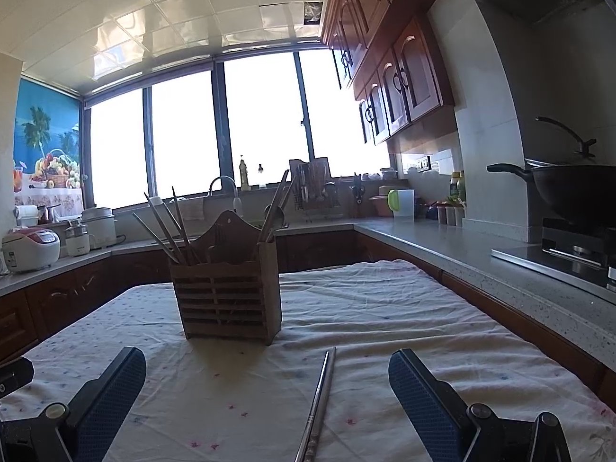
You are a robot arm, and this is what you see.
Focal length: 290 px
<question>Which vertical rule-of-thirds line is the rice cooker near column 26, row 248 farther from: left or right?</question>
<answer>right</answer>
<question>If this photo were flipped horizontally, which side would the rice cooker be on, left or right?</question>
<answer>right</answer>
